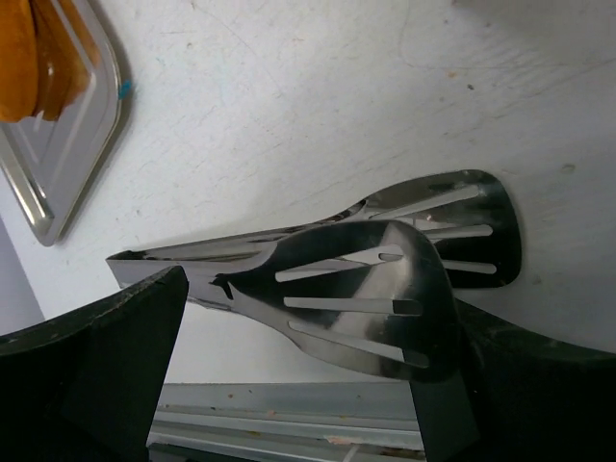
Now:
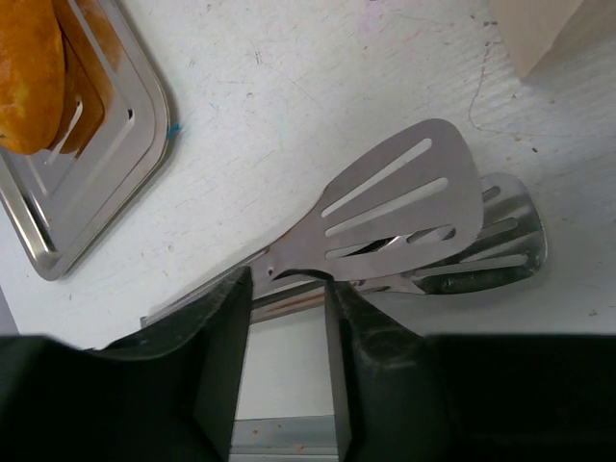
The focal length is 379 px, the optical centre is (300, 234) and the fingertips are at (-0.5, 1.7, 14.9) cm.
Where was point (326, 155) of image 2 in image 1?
[262, 107]
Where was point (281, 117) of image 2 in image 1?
[219, 68]
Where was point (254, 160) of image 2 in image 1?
[199, 117]
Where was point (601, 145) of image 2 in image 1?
[544, 76]
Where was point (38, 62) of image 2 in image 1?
[4, 25]
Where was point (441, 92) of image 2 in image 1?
[368, 24]
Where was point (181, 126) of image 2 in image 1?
[134, 84]
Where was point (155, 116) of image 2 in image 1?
[107, 75]
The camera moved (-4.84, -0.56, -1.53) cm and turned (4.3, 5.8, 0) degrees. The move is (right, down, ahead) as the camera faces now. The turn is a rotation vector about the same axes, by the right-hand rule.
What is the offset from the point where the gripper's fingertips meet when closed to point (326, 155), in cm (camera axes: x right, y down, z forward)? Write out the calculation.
Same point in image 1: (262, 107)
Lens distortion: small
Corrected for the turn = (262, 107) rotated by (-4.3, -5.8, 0) degrees = (224, 136)
Disparity in x = 224 - 326 = -102 px
Pixels from centre = 224 - 300 = -76 px
Depth = (focal length × move right - pixels from centre × move ahead) / disparity = (379 × (-4.84) - (-76) × (-1.53)) / (-102) = (-1834.36 - 116.28) / (-102) = -1950.64 / (-102) = 19.1 cm
Right of the camera = (x - centre x) × depth / focal length = (326 - 300) × 19.1 / 379 = 1.3 cm
Down from the camera = (y - centre y) × depth / focal length = (155 - 234) × 19.1 / 379 = -4.0 cm
Offset = (right, down, depth) - fingertips = (1.3, -4.0, 19.1) - (-0.5, 1.7, 14.9) = (1.8, -5.7, 4.2) cm
Would closing now pinch that exact spot? no
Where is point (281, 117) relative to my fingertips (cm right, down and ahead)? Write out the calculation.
Same point in image 1: (219, 68)
Lens distortion: small
Corrected for the turn = (219, 68) rotated by (-4.3, -5.8, 0) degrees = (181, 97)
Disparity in x = 181 - 281 = -100 px
Pixels from centre = 181 - 300 = -119 px
Depth = (focal length × move right - pixels from centre × move ahead) / disparity = (379 × (-4.84) - (-119) × (-1.53)) / (-100) = (-1834.36 - 182.07) / (-100) = -2016.43 / (-100) = 20.2 cm
Right of the camera = (x - centre x) × depth / focal length = (281 - 300) × 20.2 / 379 = -1.0 cm
Down from the camera = (y - centre y) × depth / focal length = (117 - 234) × 20.2 / 379 = -6.2 cm
Offset = (right, down, depth) - fingertips = (-1.0, -6.2, 20.2) - (-0.5, 1.7, 14.9) = (-0.5, -7.9, 5.3) cm
Would closing now pinch that exact spot? no
